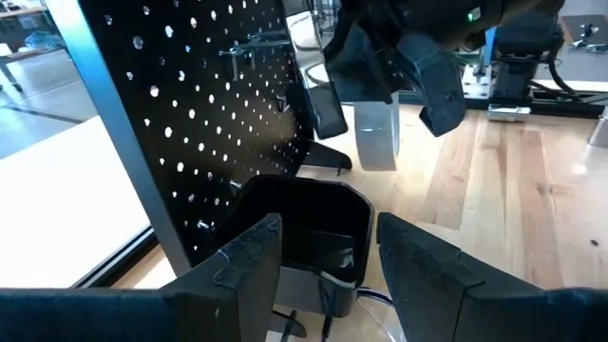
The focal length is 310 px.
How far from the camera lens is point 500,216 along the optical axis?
0.34 metres

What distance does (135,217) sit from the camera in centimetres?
40.9

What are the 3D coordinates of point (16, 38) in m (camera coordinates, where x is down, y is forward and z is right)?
(-1.520, 3.432, -3.250)

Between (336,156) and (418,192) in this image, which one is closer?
(418,192)

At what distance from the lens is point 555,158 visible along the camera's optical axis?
1.379ft

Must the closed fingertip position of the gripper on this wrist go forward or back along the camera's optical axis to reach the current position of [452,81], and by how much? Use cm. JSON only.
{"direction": "forward", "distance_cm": 4.8}

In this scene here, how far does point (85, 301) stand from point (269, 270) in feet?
0.17

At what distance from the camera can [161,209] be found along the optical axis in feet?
0.62

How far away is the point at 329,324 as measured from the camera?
236 mm

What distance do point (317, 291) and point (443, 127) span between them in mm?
123

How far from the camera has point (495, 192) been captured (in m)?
0.38

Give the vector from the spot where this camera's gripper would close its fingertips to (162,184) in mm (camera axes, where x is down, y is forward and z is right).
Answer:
(-12, 78, -97)

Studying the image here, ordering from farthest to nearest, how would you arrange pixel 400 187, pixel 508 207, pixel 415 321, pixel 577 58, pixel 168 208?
pixel 577 58, pixel 400 187, pixel 508 207, pixel 168 208, pixel 415 321

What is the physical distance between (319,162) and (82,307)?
0.44m

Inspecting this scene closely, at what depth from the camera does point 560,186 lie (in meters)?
0.37

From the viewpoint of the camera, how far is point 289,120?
384 mm

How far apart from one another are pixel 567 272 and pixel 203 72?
35.7cm

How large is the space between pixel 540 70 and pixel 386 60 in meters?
0.54

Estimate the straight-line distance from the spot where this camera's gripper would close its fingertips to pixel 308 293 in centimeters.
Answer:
10.5

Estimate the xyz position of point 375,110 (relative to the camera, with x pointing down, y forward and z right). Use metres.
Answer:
(-0.060, 0.294, 0.067)

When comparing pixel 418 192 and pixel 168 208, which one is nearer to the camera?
pixel 168 208

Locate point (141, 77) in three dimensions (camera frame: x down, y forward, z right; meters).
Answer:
(-0.054, 0.170, -0.092)

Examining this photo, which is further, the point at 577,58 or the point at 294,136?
the point at 577,58

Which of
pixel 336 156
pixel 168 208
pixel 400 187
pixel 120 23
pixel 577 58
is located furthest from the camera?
pixel 577 58

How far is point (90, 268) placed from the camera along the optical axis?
341 mm

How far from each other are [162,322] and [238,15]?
0.898ft

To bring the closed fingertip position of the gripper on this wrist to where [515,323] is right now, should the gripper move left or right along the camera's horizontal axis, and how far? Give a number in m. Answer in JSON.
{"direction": "right", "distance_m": 0.022}
